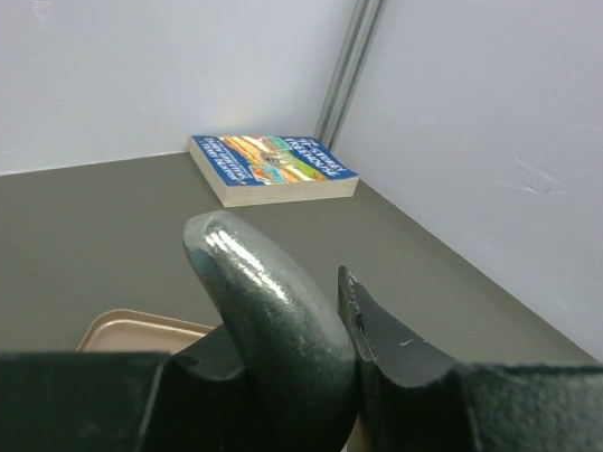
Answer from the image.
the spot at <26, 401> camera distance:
34 mm
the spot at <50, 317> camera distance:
342 mm
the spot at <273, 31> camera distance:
570 mm
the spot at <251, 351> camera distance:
65 mm
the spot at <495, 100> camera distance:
538 mm
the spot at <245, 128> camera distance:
642 mm
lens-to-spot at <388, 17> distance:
622 mm
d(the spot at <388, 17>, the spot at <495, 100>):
203 mm
